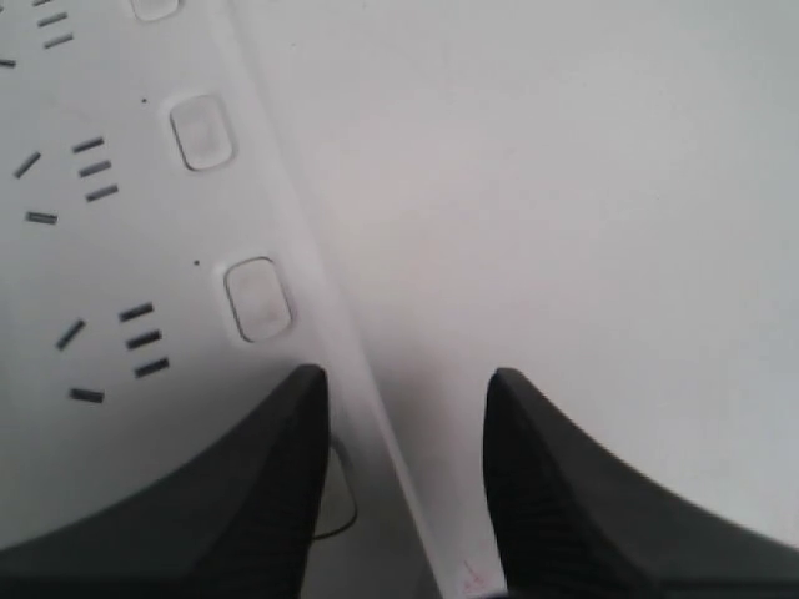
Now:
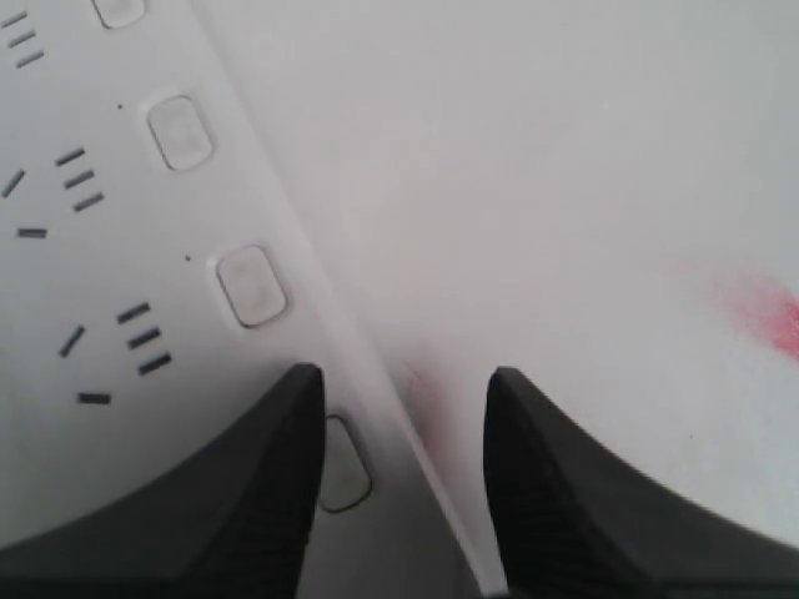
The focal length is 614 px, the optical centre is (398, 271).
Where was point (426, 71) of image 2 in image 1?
[541, 260]
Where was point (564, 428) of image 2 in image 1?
on the gripper
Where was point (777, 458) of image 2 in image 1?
out of view
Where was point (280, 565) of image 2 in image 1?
on the gripper
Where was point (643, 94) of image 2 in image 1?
[768, 319]
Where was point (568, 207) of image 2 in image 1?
[679, 432]
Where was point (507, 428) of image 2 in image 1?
on the gripper
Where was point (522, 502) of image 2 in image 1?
on the gripper
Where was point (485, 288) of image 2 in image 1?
hidden
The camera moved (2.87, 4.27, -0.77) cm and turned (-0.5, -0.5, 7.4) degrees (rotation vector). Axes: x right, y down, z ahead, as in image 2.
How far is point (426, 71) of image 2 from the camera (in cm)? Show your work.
In image 1: (541, 260)
Lens distortion: small
Without the rotation = (541, 260) rotated by (0.5, 0.5, -7.4) degrees = (544, 236)
Disparity in y = 236 − 71 = 165 px
Pixels from centre = 236 − 271 = -35 px
Depth = (focal length × move down − pixels from centre × move ahead) / disparity = (614 × 4.27 − (-35) × (-0.77)) / 165 = (2621.78 − 26.95) / 165 = 2594.83 / 165 = 15.7 cm
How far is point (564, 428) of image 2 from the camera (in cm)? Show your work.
In image 1: it moves with the camera, so can't triangulate
Estimated depth ≈ 9.3 cm
